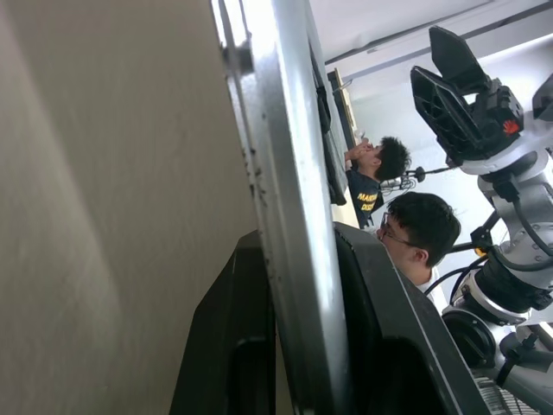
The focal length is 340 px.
Operator: In this picture, how far from the camera is the point at column 390, row 237, in cm? Format: JSON
Robot: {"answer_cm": 96.8}
Operator: From the camera, how far is the point at column 261, row 275, in cm? Format: JSON
Robot: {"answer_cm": 6.7}
Operator: How far off is the point at column 537, row 392 from the point at column 510, row 282, in cm? Format: JSON
Robot: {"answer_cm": 12.0}
